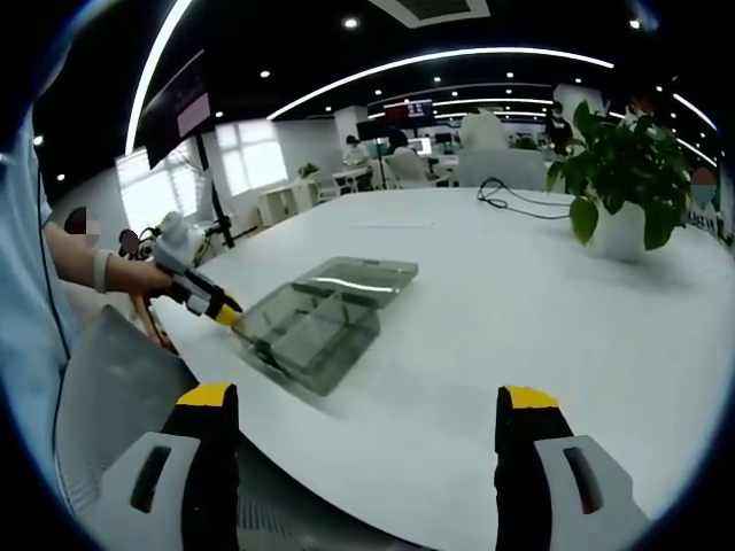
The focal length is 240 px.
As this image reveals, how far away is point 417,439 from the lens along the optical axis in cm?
16.6

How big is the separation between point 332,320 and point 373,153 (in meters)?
4.348

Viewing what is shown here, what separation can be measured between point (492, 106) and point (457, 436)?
687.4 centimetres

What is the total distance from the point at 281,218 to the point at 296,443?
16.377 ft

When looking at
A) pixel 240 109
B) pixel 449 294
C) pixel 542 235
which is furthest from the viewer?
pixel 240 109

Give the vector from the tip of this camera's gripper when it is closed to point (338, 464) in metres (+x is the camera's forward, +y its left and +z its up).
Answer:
(0.030, 0.028, -0.087)

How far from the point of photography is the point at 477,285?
341 mm

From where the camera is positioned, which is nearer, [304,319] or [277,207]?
[304,319]

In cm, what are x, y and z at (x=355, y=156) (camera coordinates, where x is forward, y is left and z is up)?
(407.9, 23.8, 230.0)

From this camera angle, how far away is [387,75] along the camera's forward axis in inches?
144.91

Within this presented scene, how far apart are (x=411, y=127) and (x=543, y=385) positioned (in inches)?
119.94

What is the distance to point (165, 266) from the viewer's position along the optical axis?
10.09 inches

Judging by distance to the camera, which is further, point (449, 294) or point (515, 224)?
point (515, 224)

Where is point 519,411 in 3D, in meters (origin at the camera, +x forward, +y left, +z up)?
(0.075, -0.062, -0.054)

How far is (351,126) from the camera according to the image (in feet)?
16.645

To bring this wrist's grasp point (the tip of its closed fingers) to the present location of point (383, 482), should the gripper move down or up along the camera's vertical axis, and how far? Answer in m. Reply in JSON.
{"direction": "down", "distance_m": 0.090}

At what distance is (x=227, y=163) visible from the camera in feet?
13.187

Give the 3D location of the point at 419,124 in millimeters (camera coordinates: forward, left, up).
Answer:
(2380, -602, 1836)

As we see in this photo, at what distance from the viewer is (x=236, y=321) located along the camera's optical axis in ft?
0.947

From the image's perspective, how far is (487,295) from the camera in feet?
1.028

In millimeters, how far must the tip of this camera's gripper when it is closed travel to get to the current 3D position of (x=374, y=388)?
107

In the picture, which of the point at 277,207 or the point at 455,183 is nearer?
the point at 455,183

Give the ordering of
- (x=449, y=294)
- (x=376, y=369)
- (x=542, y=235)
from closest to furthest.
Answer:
(x=376, y=369) → (x=449, y=294) → (x=542, y=235)

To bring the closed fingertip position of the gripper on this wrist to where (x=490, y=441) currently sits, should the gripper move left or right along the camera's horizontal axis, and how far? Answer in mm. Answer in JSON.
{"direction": "right", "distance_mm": 94}

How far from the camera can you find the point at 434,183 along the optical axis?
6.932ft

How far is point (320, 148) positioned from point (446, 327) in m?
6.565

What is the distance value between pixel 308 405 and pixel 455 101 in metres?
6.664
